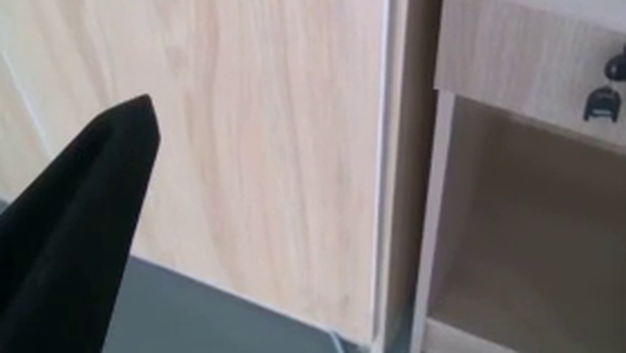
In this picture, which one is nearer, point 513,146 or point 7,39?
point 7,39

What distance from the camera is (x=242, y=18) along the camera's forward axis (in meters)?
0.593

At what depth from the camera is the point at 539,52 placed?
19.90 inches

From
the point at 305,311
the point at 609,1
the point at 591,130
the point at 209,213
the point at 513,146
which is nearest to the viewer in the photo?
the point at 609,1

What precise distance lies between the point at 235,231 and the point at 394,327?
0.249m

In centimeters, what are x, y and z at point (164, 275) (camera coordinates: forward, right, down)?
(107.3, -20.8, 14.2)

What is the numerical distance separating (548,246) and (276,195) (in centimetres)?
40.0

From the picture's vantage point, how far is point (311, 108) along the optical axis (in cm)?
63.9

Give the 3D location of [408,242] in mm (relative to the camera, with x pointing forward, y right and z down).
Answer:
(811, 106, 74)

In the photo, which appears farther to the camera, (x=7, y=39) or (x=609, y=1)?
(x=7, y=39)

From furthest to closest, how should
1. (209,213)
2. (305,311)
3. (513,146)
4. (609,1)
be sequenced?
(513,146)
(305,311)
(209,213)
(609,1)

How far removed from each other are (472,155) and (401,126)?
0.170 metres

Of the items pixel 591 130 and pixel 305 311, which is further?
pixel 305 311

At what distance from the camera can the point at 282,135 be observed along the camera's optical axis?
68.3cm

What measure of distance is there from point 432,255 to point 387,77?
0.869 feet

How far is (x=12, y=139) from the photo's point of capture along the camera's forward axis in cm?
92.0

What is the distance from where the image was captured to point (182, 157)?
0.786 meters

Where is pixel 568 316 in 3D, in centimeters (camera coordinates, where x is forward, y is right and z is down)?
(89.9, 31.8, 17.4)

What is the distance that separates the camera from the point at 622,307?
0.899m

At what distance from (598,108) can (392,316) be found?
472mm

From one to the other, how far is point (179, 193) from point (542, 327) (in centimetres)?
46.3

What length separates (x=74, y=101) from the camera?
0.792m

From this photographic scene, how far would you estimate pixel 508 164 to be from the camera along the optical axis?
1.025 meters
